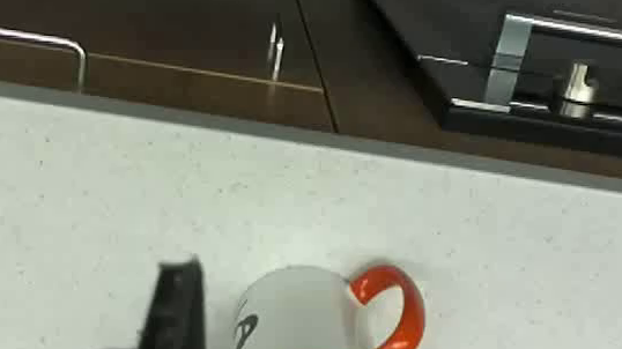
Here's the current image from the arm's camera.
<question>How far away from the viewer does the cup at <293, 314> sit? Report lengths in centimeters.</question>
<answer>45.8 cm</answer>
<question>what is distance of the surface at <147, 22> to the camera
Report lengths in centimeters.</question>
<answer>73.1 cm</answer>
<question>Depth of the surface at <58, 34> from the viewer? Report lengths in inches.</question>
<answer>25.3 in</answer>
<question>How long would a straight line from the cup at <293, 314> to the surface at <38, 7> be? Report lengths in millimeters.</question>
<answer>400 mm</answer>
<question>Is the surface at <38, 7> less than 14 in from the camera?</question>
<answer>no</answer>
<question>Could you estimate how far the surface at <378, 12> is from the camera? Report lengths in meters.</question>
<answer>0.982 m</answer>
